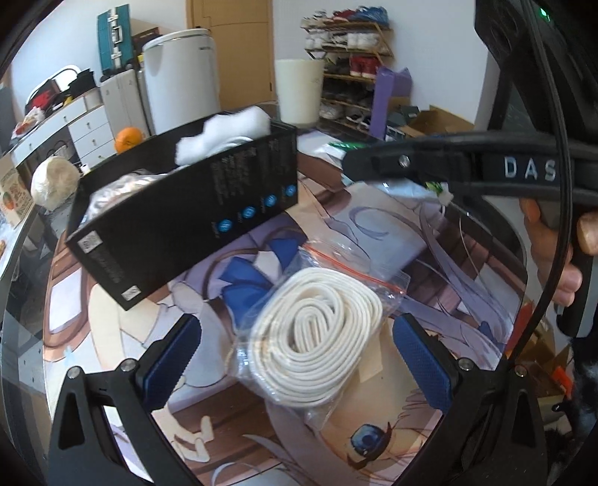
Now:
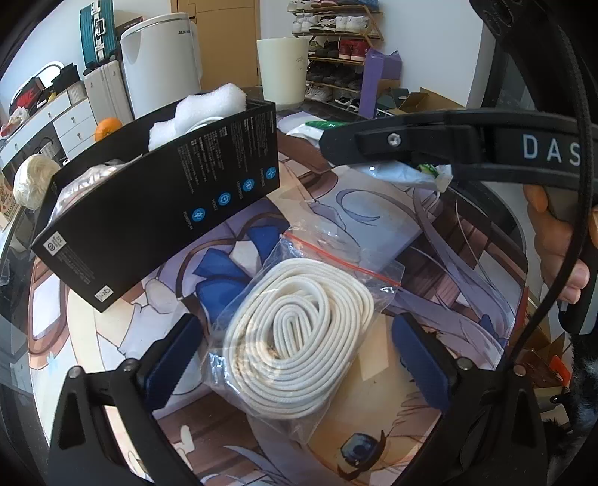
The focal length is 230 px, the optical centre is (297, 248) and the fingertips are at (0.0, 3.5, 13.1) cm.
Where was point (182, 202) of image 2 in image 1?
[210, 213]
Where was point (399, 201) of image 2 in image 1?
[406, 218]
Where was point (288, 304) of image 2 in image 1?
[308, 306]
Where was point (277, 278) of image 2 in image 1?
[298, 283]
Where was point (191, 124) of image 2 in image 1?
[219, 141]
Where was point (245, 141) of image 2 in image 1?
[269, 161]
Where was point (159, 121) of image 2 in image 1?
[185, 136]
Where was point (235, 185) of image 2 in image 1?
[259, 200]
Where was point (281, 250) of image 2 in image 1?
[300, 260]
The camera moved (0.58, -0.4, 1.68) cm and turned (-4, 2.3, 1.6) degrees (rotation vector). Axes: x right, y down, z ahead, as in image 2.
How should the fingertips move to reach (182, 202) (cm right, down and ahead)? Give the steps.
Same point in image 1: (210, 213)
Lens distortion: too large to triangulate
Estimated depth ≈ 12.7 cm
Right of the camera ≈ -7.1 cm
Down from the camera ≈ -2.8 cm
Offset = (right, down, depth) - fingertips = (-7.1, -2.8, 12.7) - (0.0, 3.5, 13.1) = (-7.1, -6.3, -0.4) cm
If I closed now, would that point be between the fingertips? no
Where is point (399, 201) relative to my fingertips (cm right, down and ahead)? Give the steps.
Same point in image 1: (406, 218)
Lens distortion: small
Without the rotation = (406, 218) rotated by (4, -2.3, -1.6) degrees = (395, 199)
Disparity in x = 395 - 399 = -4 px, too small to triangulate
Estimated depth ≈ 18.2 cm
Right of the camera ≈ 8.8 cm
Down from the camera ≈ -4.0 cm
Offset = (right, down, depth) - fingertips = (8.8, -4.0, 18.2) - (0.0, 3.5, 13.1) = (8.8, -7.5, 5.1) cm
If I closed now, would that point be between the fingertips? no
